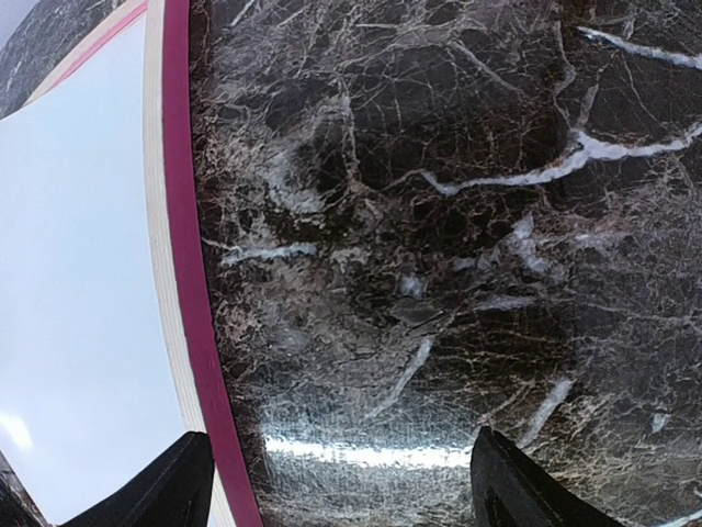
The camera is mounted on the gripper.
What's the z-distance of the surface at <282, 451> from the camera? Close to 0.156 m.
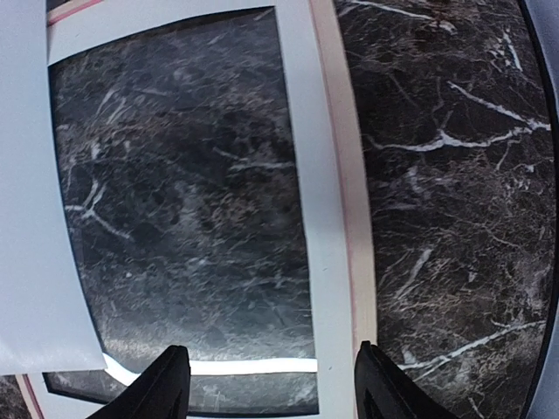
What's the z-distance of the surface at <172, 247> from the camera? Close to 0.199 m.
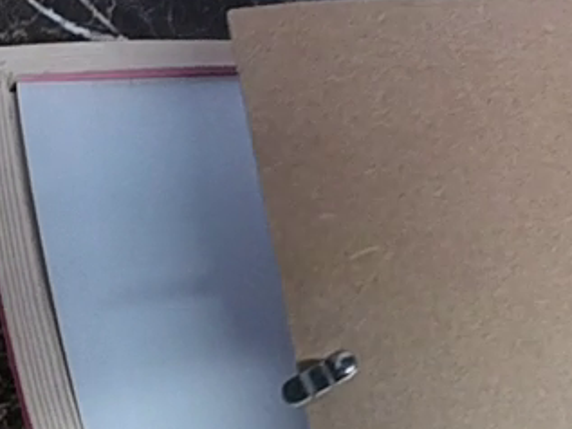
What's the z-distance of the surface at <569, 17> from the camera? Close to 0.213 m.
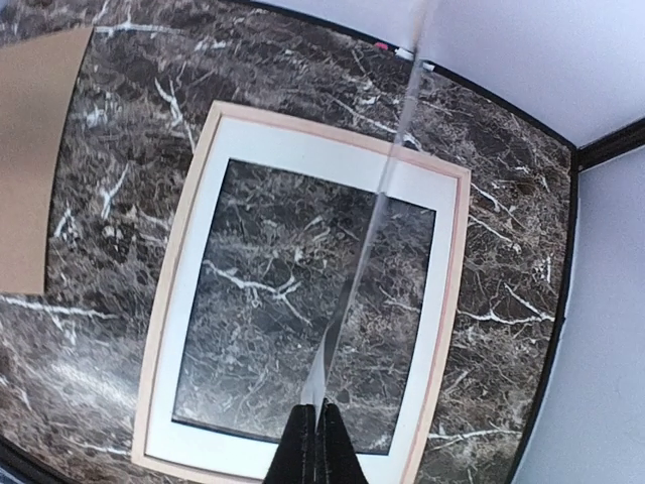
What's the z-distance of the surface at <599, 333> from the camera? Close to 0.371 m.
